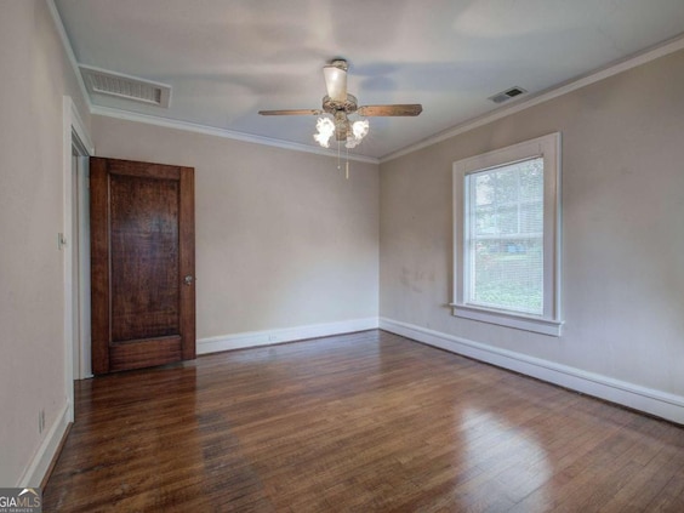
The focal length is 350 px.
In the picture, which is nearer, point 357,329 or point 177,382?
point 177,382

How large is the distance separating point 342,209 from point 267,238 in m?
1.25

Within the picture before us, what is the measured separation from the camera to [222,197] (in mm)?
4314

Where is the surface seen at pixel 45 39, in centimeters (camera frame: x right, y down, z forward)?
(-173, -127, 209)

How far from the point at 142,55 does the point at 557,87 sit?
3.50m

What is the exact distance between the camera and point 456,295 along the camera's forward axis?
416cm

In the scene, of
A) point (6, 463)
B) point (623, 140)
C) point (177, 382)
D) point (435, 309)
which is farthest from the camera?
point (435, 309)

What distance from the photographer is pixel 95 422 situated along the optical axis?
2577 millimetres

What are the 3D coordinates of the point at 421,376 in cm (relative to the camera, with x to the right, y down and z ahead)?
(80, 120, 343)

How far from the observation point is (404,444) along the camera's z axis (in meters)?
2.23

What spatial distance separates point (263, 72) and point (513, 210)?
2735 millimetres

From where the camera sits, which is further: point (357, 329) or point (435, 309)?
point (357, 329)

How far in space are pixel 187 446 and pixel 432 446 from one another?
1561mm

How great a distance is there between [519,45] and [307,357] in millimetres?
3601

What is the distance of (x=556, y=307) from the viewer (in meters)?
3.12

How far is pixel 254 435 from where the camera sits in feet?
7.76

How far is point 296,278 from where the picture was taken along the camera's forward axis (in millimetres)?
4839

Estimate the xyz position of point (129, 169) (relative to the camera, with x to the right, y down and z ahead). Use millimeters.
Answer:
(-2135, -878, 3569)

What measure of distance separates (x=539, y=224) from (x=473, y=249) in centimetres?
83

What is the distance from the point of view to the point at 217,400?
2.94 m

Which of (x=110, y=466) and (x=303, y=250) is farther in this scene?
(x=303, y=250)

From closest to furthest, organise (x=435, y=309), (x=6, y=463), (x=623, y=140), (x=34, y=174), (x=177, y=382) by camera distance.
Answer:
(x=6, y=463) → (x=34, y=174) → (x=623, y=140) → (x=177, y=382) → (x=435, y=309)

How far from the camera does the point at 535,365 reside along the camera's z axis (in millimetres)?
3310
